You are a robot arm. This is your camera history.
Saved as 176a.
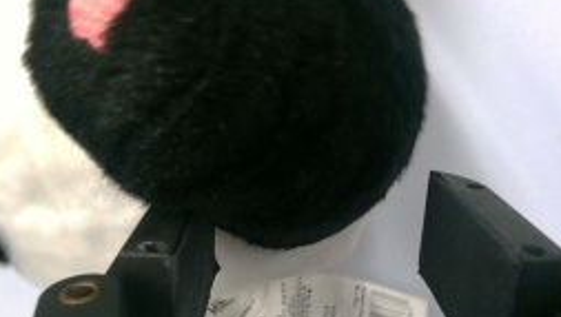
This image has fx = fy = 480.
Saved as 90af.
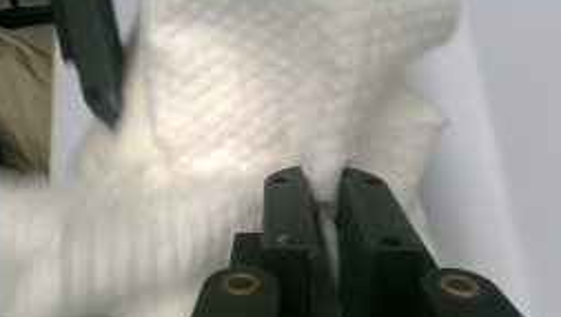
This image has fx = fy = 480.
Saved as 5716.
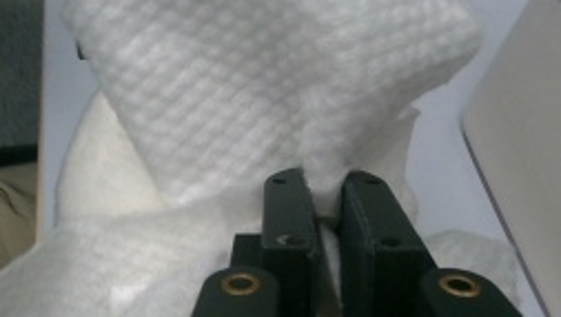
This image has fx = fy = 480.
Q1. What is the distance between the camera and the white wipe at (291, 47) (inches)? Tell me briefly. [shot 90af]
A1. 4.6 inches from the camera.

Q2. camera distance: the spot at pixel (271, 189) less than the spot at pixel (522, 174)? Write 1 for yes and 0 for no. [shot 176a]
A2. 1

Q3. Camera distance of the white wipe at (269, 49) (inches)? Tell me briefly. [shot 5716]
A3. The depth is 4.2 inches.

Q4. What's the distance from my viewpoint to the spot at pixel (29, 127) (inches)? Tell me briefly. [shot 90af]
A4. Maybe 14.4 inches.

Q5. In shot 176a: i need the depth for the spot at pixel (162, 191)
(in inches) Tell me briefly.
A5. Roughly 3.2 inches from the viewpoint.

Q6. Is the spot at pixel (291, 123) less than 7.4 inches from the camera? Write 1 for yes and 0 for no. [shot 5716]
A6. 1

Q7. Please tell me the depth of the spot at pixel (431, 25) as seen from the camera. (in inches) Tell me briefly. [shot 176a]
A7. The spot at pixel (431, 25) sits about 8.0 inches away.

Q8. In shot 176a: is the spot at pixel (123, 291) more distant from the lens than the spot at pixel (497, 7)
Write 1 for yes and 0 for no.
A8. 0

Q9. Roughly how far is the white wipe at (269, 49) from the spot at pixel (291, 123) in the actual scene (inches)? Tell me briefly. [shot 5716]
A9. ~0.8 inches

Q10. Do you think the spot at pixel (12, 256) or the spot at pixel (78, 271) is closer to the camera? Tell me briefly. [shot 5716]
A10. The spot at pixel (78, 271) is closest.

